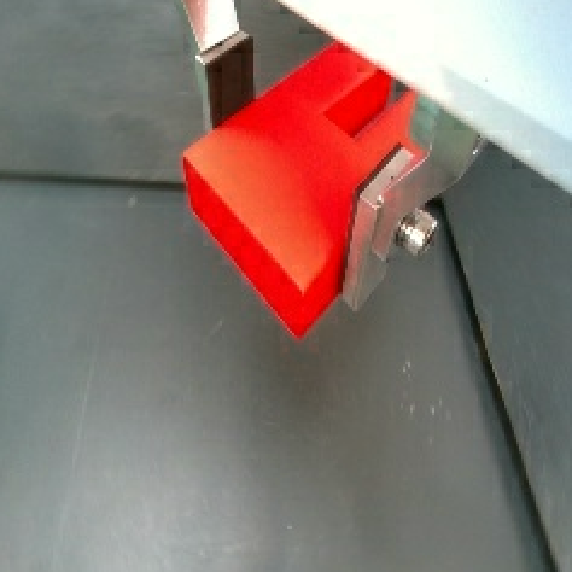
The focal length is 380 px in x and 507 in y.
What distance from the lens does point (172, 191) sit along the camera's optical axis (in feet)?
0.96

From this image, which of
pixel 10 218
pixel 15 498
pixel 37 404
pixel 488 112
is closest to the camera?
pixel 488 112

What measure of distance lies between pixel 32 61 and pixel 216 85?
0.680ft

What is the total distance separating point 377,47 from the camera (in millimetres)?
75

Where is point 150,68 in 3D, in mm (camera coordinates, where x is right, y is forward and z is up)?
(-98, 269, 119)

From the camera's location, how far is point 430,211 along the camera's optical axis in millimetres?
311

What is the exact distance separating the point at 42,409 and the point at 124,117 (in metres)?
0.16

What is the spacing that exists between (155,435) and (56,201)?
16.3 centimetres

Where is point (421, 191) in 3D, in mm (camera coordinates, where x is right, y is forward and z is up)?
(38, 107, 20)

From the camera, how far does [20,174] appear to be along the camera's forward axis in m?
0.28

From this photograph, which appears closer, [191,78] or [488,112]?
[488,112]

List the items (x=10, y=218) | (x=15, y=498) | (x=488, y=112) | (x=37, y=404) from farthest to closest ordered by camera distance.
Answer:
(x=10, y=218), (x=37, y=404), (x=15, y=498), (x=488, y=112)

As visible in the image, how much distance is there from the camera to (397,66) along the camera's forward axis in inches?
2.90

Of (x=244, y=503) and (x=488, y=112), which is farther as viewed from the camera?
(x=244, y=503)

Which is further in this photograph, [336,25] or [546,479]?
[546,479]

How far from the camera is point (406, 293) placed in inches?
10.71

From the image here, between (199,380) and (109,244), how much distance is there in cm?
10.4

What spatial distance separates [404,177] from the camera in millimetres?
104

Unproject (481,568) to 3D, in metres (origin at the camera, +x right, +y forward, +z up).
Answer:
(0.101, 0.197, -0.110)

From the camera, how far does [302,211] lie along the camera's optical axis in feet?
0.43

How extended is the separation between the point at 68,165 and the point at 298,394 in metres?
0.21

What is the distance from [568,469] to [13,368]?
1.023ft

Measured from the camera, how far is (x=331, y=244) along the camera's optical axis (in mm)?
126
